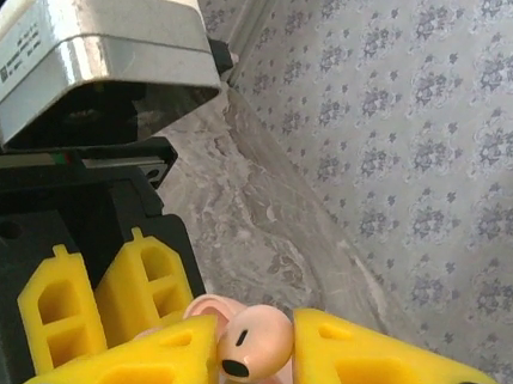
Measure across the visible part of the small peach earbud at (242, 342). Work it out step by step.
Physical size ≈ 1.2 cm
Opposite edges: (229, 322), (264, 378)
Size in the image = sqrt((264 - 229)^2 + (378 - 322)^2) = 66 px
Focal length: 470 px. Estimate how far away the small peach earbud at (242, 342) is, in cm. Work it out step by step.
Depth = focal length * physical size / size in the image = 470 * 1.2 / 66 = 8.5 cm
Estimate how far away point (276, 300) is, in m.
0.517
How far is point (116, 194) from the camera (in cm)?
14.9
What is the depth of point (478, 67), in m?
0.563
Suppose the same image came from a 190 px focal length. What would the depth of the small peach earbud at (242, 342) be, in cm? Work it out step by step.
Depth = focal length * physical size / size in the image = 190 * 1.2 / 66 = 3.5 cm
